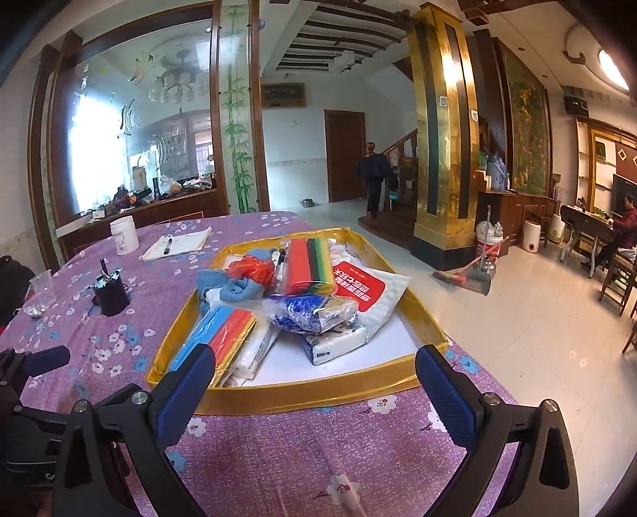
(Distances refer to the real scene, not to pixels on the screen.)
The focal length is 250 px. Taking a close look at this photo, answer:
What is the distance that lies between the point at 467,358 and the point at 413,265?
6.902 feet

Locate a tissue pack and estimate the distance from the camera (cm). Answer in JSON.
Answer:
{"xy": [339, 344], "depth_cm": 20.2}

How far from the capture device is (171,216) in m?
1.196

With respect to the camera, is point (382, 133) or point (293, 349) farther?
point (382, 133)

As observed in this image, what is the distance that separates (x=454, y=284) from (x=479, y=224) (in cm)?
70.1

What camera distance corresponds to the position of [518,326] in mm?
1215

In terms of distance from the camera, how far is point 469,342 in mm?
1190

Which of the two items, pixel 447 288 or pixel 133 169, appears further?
pixel 447 288

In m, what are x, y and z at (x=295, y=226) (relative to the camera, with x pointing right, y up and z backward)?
(-0.050, 0.128, -0.644)

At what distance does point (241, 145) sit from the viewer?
132.2 centimetres

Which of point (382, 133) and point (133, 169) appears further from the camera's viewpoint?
point (382, 133)

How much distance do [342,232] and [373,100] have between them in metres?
5.524

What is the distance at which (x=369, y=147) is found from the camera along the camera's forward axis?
9.921 feet

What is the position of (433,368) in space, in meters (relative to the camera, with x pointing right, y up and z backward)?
(0.047, -0.037, -0.084)

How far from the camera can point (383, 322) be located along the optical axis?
0.230 m

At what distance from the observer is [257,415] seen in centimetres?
16.1

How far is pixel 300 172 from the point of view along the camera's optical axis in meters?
4.605

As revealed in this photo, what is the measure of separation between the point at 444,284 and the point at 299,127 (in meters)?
4.076
